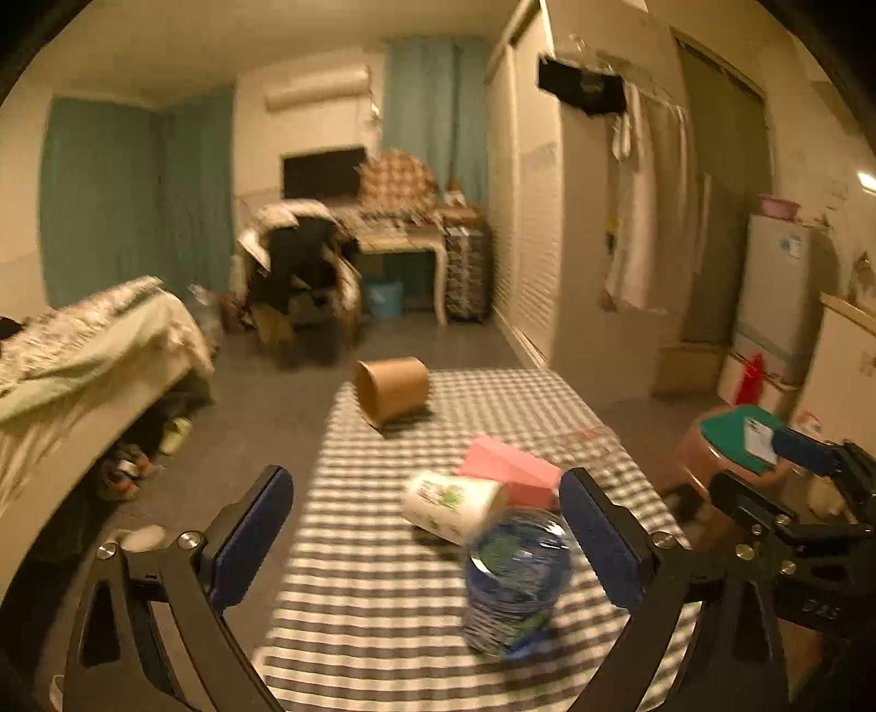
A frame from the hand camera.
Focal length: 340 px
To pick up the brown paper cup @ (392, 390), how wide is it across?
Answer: It measures about 11 cm.
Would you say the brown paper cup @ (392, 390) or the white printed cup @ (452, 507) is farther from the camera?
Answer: The brown paper cup is deeper.
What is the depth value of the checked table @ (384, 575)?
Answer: 25 cm from the camera.
